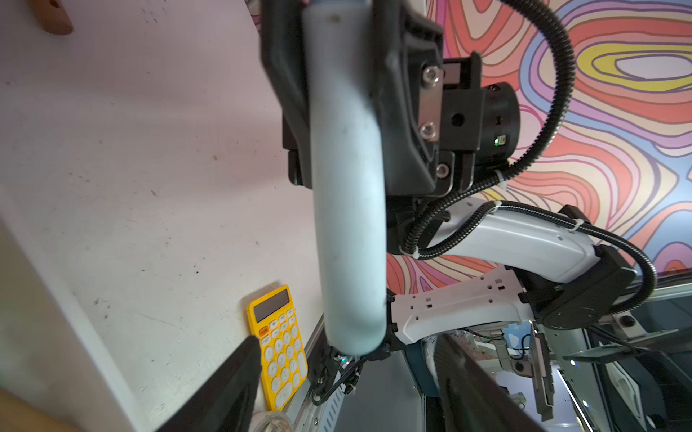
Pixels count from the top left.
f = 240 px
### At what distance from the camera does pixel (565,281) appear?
28.8 centimetres

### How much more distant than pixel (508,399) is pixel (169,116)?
24.8 centimetres

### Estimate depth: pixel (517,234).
26.2 centimetres

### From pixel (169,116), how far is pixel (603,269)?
53.8 centimetres

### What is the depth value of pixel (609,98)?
48.9 centimetres

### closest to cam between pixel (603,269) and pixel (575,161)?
pixel (603,269)

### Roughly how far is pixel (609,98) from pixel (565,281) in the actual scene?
45.0 centimetres

